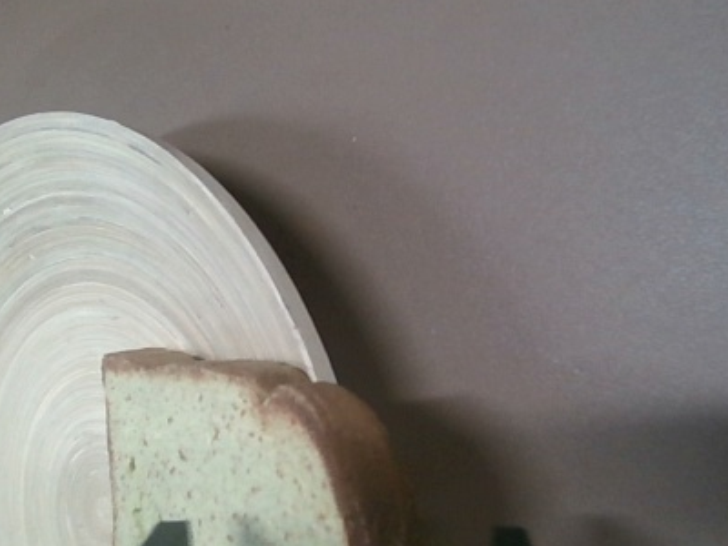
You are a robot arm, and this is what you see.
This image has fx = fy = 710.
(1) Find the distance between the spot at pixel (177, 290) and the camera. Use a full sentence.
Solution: The spot at pixel (177, 290) lies at roughly 9.6 inches from the camera.
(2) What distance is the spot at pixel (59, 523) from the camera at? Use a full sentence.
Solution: Looking through the camera, the spot at pixel (59, 523) is about 11.7 inches away.
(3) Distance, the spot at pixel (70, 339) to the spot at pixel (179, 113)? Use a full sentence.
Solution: The spot at pixel (179, 113) lies at a distance from the spot at pixel (70, 339) of about 4.0 inches.
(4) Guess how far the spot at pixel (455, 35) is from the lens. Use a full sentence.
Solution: Relative to the camera, the spot at pixel (455, 35) sits at a depth of 8.3 inches.
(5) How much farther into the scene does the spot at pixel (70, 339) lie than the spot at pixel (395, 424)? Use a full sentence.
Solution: The depth of the spot at pixel (70, 339) exceeds that of the spot at pixel (395, 424) by 3.0 inches.
